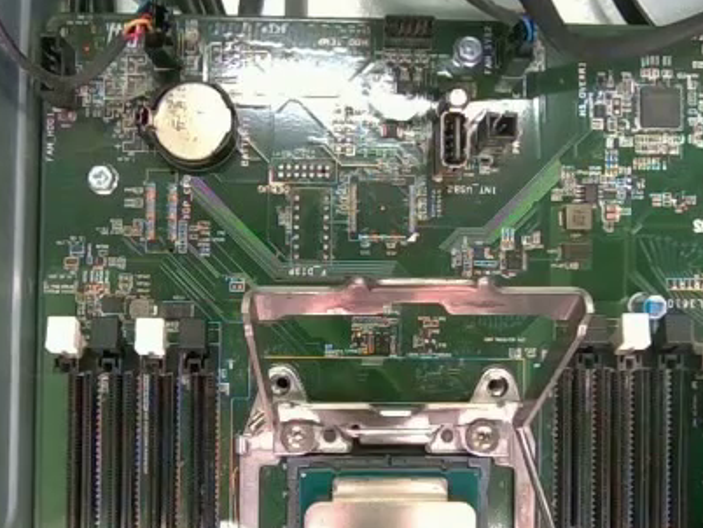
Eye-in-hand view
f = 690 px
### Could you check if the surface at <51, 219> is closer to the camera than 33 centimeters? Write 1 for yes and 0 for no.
1

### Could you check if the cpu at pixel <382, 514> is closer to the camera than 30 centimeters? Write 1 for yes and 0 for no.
1

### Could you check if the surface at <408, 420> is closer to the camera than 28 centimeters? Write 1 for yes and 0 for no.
1

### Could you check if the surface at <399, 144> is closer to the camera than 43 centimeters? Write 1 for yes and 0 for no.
1

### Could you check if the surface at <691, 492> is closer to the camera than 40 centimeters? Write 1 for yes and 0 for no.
1

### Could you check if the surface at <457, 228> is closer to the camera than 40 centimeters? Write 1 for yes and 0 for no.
1

